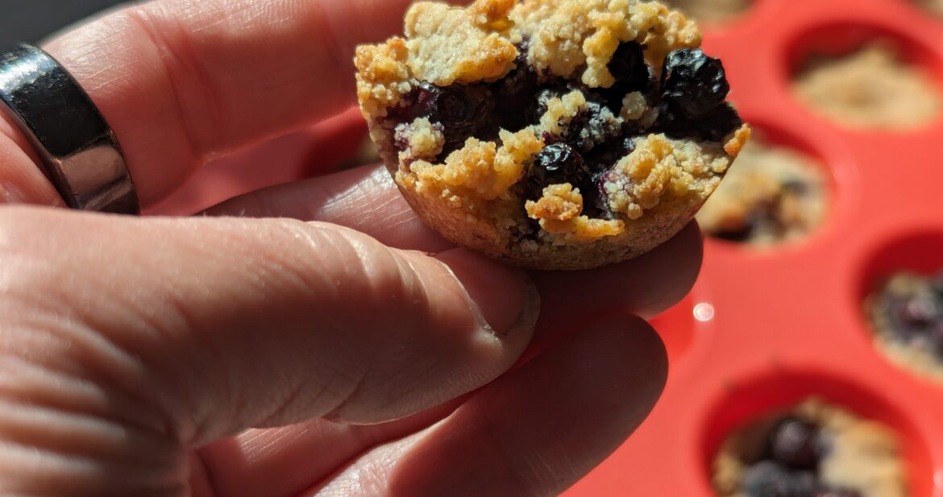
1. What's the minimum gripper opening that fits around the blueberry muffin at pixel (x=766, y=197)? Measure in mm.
35 mm
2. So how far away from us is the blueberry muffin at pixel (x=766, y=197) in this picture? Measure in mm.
282 mm
